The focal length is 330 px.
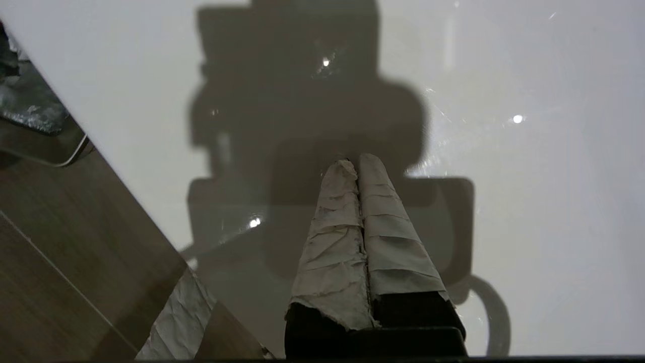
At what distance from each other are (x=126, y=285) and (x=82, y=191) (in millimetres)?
171

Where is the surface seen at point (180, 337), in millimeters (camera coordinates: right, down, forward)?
(-200, 210, 457)

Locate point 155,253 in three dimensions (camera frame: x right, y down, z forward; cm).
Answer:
(-32.9, 12.9, 64.3)

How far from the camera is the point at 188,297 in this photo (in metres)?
0.505

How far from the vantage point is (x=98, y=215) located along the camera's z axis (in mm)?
543

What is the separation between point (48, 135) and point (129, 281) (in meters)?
0.289

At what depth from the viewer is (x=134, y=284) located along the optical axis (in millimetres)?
556

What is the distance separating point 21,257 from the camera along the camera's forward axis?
40.1cm

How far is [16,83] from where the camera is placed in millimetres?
374

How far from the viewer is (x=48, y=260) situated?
0.429 metres

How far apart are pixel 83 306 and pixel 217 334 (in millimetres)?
338

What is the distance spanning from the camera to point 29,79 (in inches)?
14.95

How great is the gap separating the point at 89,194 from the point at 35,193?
0.299 ft

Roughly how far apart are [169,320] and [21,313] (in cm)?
15.8

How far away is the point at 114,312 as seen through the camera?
0.496m

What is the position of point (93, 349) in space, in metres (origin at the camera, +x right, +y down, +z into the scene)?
(-0.310, 0.219, 0.439)

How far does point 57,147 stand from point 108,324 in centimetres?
27.7

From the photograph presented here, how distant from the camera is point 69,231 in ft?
1.571
